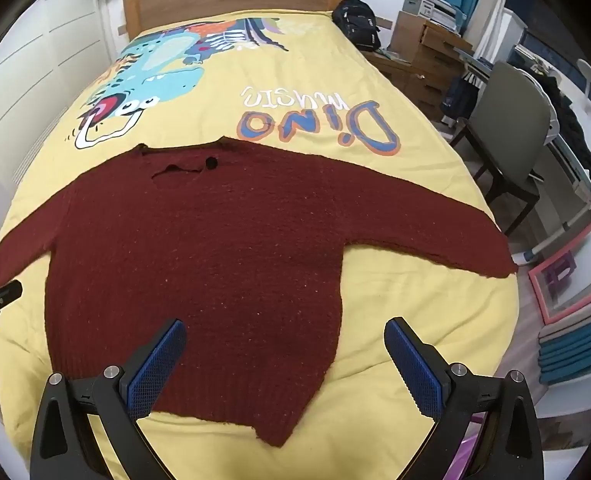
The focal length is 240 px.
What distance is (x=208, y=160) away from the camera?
0.368 metres

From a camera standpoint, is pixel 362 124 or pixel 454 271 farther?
pixel 362 124

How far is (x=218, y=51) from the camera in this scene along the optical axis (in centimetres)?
76.5

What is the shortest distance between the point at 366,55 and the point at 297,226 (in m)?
1.580

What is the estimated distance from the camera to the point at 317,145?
433 millimetres

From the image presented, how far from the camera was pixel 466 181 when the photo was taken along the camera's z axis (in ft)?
1.494

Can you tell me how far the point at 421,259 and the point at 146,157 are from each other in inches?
20.61

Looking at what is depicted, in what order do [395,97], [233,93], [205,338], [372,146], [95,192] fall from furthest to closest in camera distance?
[395,97] → [233,93] → [372,146] → [95,192] → [205,338]

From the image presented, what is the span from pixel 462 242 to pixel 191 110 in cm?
65.6

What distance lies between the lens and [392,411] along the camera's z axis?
0.220 meters

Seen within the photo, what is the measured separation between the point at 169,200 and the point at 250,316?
220mm

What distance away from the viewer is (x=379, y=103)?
58.3cm

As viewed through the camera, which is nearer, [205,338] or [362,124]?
[205,338]

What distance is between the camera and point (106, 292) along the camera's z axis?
0.235 m

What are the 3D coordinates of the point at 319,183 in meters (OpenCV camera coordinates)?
(0.038, -0.088, 0.360)

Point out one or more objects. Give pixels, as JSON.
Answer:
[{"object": "chair", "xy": [515, 133]}, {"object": "wooden headboard", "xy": [223, 2]}]

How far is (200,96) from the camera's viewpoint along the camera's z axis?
523 millimetres

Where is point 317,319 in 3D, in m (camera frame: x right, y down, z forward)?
(0.026, 0.094, 0.270)
